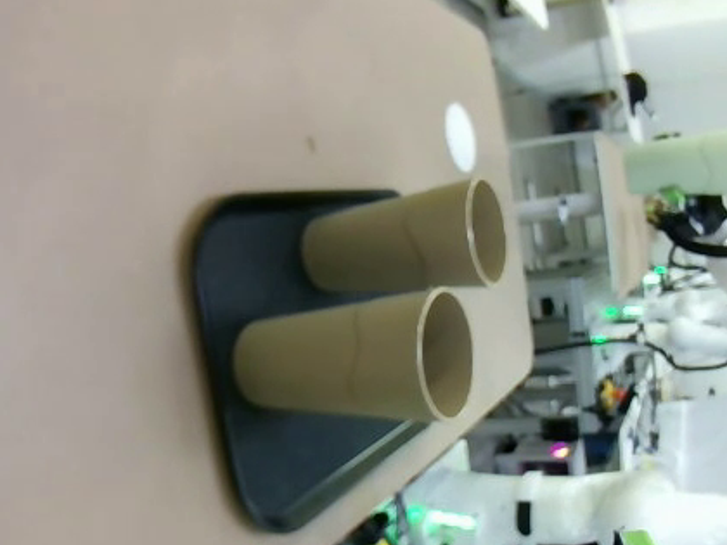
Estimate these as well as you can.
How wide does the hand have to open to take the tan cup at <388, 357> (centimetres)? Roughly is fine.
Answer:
7 centimetres
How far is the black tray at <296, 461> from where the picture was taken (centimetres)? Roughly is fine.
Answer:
51 centimetres
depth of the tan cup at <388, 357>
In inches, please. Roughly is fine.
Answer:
15 inches
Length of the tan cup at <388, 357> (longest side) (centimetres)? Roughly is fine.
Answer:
17 centimetres
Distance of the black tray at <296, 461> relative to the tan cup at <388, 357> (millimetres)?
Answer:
181 millimetres
